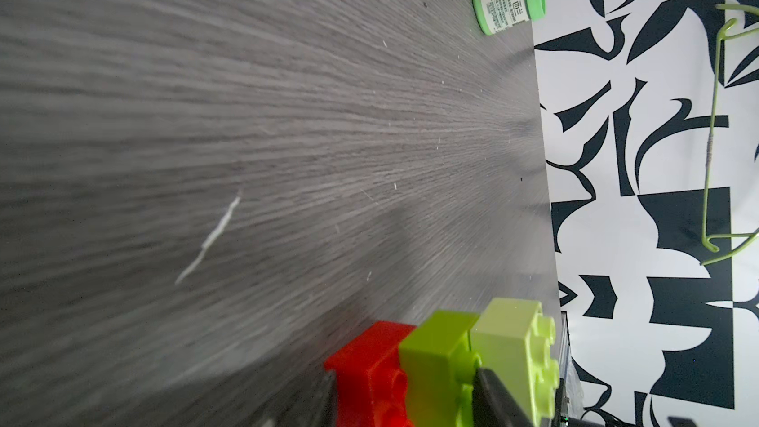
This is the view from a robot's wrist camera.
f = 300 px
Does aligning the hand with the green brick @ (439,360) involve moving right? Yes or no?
Yes.
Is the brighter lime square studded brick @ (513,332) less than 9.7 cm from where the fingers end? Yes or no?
Yes.
